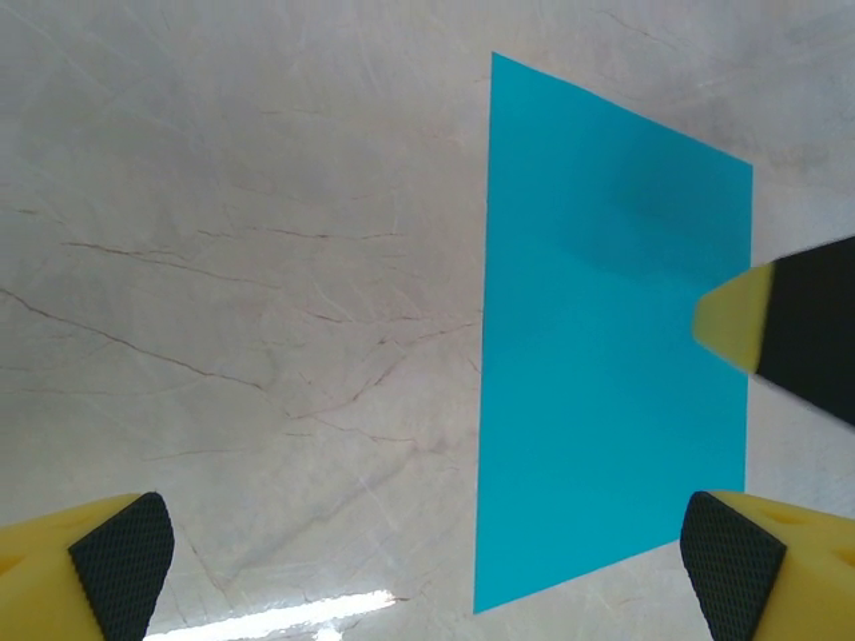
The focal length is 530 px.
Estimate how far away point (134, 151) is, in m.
0.121
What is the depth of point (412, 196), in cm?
16.5
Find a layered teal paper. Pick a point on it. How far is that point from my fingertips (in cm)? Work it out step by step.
Where the fingertips would meet: at (424, 520), depth: about 9.3 cm
Layered teal paper: at (619, 217), depth: about 22.4 cm
Ahead = object depth - fingertip depth = 22.4 - 9.3 = 13.1 cm
Right of the fingertips: about 8.5 cm
Down from the fingertips: about -8.0 cm
Straight-line distance = sqrt(ahead^2 + right^2 + down^2) = sqrt(13.1^2 + 8.5^2 + (-8.0)^2) = 17.5 cm
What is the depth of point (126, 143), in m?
0.121
